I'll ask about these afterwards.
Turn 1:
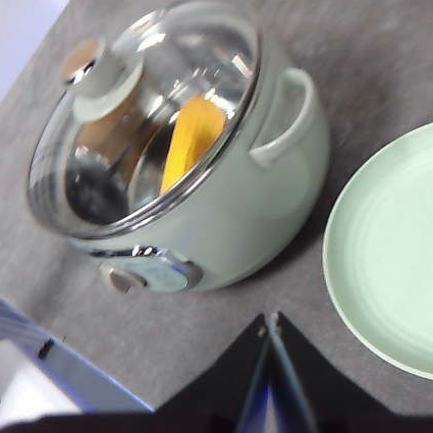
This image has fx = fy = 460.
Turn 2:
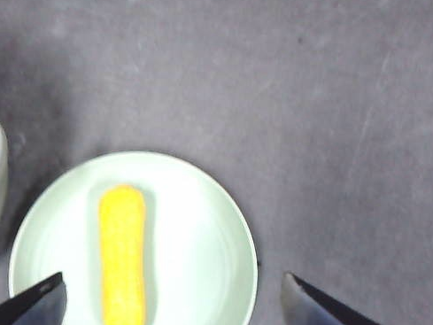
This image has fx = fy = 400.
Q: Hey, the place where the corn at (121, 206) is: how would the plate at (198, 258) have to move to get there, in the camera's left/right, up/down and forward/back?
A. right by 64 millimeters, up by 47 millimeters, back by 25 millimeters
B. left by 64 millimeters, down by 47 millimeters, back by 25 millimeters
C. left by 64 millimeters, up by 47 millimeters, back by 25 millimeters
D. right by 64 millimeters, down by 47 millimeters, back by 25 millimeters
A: C
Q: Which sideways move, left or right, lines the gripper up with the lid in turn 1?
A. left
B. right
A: A
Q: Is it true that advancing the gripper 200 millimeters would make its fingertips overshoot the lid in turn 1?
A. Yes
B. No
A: B
